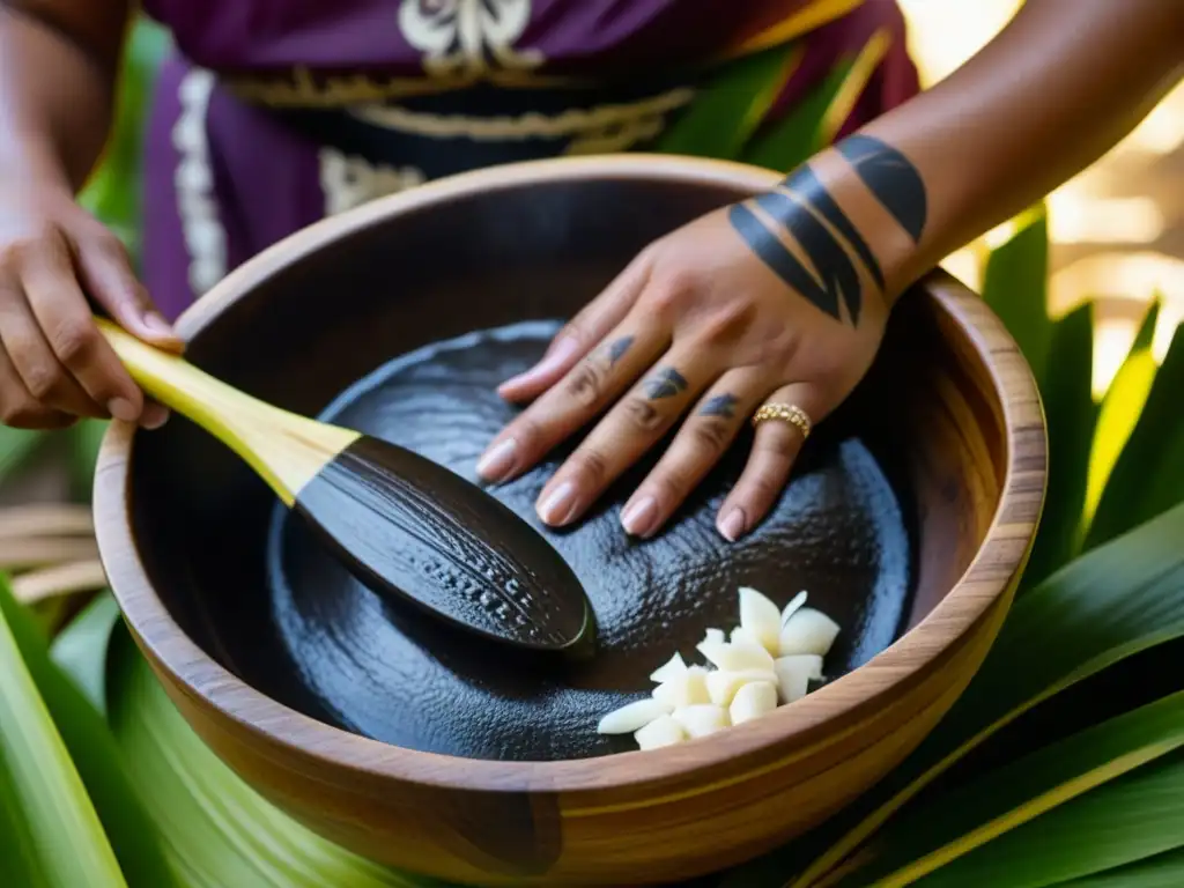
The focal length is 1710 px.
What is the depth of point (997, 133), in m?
0.791
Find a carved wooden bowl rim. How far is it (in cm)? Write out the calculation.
Location: (627, 766)
Edge pixels: (108, 559), (1031, 524)
Size in pixels = √((1031 − 108)² + (559 − 524)²) = 924 px
Physical size ≈ 36.0 cm
Depth = focal length × physical size ÷ size in pixels = 1710 × 36.0 ÷ 924 = 66.6 cm
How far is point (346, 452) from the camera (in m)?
0.815
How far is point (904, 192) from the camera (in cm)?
80.7
